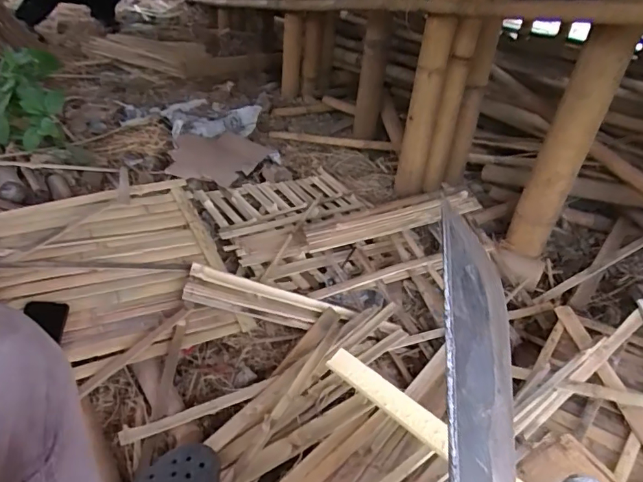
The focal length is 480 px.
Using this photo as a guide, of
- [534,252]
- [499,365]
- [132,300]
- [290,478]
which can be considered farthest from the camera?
[534,252]

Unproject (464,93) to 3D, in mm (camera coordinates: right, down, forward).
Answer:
(447, -464, 1541)

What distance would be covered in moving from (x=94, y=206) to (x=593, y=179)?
4.943ft

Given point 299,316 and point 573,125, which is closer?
point 299,316

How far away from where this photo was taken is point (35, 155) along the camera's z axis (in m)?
1.344

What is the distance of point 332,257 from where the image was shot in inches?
50.22

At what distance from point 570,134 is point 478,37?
15.74 inches

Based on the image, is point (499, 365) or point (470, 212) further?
point (470, 212)

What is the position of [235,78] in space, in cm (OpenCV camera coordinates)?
(-42.4, -80.0, 233.4)

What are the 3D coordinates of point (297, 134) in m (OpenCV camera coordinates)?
(-0.101, -0.443, 1.994)

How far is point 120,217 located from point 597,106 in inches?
44.63

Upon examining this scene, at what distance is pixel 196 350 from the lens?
98.1 centimetres

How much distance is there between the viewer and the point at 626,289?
4.268 ft

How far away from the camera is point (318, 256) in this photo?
4.144ft

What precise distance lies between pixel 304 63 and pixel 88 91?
1.001m

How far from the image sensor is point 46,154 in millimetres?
1359

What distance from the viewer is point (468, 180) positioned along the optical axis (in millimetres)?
1794

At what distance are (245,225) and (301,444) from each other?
68.8cm

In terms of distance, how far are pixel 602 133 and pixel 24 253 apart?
167.0 cm

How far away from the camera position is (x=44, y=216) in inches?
41.72

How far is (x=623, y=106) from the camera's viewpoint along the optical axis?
1536 mm

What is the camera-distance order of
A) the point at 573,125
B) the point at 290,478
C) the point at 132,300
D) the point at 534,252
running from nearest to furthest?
the point at 290,478, the point at 132,300, the point at 573,125, the point at 534,252

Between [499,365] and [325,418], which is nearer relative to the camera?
[499,365]
